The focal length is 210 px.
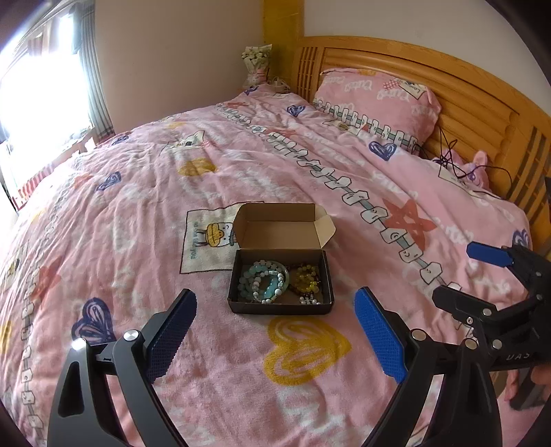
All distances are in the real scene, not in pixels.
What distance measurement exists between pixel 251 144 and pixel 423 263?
62.3 cm

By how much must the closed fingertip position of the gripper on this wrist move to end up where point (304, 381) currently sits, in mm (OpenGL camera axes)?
(41, -162, -107)

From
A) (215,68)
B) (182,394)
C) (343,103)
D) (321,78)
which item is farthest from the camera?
(215,68)

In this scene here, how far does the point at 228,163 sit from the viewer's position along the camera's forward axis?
0.600 meters

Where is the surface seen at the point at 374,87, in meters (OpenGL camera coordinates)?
(0.442, 0.658, -0.680)

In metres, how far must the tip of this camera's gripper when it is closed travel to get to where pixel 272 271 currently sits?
0.210

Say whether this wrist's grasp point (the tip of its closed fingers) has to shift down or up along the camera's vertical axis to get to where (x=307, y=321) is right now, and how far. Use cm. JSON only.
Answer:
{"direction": "down", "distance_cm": 9.1}

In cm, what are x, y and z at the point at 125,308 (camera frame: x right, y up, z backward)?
(-26.7, -13.0, -29.8)

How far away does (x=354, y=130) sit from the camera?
0.765 meters

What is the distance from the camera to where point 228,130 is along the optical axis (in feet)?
2.538

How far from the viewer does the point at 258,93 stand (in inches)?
45.79

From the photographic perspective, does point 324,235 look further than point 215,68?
No

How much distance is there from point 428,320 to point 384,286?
0.352ft

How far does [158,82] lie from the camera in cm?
120.9

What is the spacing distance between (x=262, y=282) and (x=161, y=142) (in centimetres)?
83.2

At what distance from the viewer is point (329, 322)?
0.953ft

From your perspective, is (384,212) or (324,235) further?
(384,212)

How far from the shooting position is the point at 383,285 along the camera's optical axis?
32.9 centimetres

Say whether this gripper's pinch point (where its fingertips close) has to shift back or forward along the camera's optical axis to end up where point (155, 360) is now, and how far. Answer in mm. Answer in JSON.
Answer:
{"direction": "back", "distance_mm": 65}

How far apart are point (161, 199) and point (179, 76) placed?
1.522 m

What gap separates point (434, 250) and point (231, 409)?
49.2 cm

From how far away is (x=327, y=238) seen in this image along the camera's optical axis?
0.357 m

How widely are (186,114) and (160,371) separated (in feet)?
4.383

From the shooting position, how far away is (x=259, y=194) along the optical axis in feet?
1.628

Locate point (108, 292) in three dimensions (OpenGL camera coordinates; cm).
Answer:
(-32.5, -11.0, -31.1)

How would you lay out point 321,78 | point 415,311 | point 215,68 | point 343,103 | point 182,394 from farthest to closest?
point 215,68, point 321,78, point 343,103, point 415,311, point 182,394
